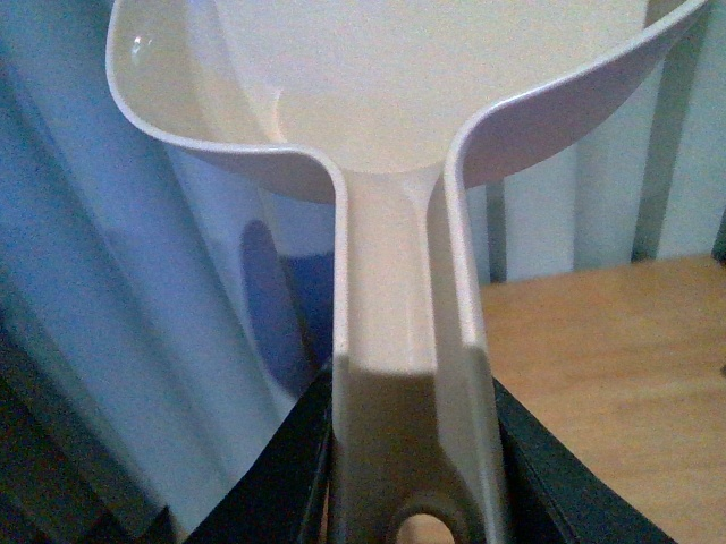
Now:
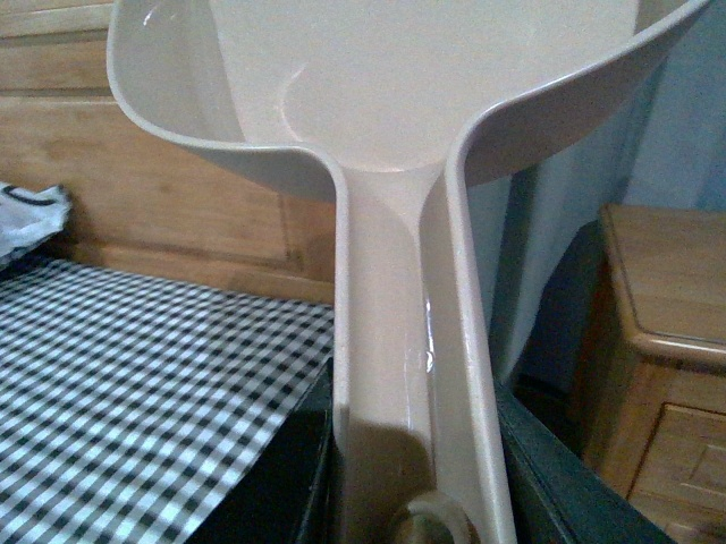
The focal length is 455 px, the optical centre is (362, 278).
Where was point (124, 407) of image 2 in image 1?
out of view
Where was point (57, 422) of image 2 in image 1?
out of view
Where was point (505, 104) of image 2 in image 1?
moved
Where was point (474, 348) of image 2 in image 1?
moved
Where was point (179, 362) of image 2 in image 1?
out of view
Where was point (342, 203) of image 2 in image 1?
moved
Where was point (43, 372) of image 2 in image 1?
out of view
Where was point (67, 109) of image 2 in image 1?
out of view
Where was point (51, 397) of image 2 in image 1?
out of view
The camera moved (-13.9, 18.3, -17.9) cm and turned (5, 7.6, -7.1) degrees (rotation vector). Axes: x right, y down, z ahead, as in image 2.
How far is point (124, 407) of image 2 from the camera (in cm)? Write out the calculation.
In image 1: out of view, so can't triangulate
Estimated depth ≈ 44.9 cm
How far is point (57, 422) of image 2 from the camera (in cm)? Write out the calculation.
In image 1: out of view, so can't triangulate
Estimated depth ≈ 43.5 cm
